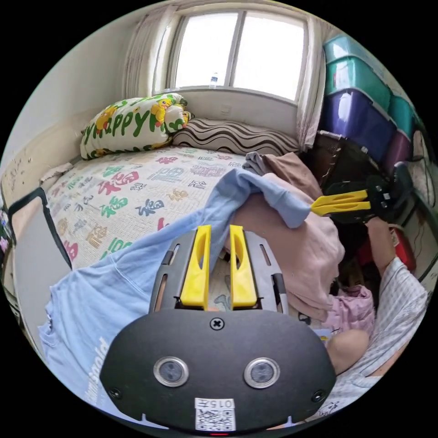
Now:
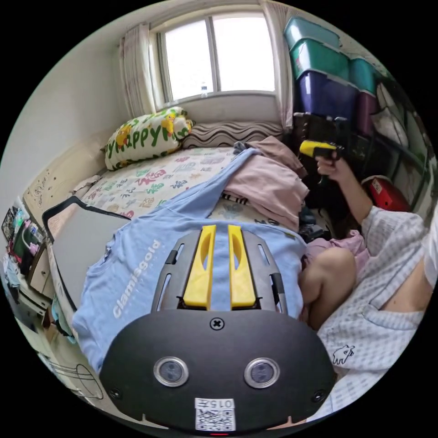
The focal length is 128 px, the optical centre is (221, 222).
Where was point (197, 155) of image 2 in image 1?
[188, 157]
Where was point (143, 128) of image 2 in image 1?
[128, 111]
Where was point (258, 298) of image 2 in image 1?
on the gripper
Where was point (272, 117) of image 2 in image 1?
[287, 129]
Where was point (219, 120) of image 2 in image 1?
[223, 119]
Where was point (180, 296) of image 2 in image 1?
on the gripper
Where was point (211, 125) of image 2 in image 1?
[213, 122]
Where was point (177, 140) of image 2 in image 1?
[166, 133]
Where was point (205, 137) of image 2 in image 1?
[204, 135]
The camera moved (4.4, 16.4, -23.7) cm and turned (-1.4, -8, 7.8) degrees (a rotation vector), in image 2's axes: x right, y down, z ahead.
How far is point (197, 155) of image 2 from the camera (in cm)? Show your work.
Same point in image 1: (188, 157)
Lens distortion: too large to triangulate
Estimated depth ≈ 91.5 cm
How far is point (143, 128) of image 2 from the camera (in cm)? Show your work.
Same point in image 1: (128, 111)
Lens distortion: too large to triangulate
Estimated depth ≈ 85.6 cm
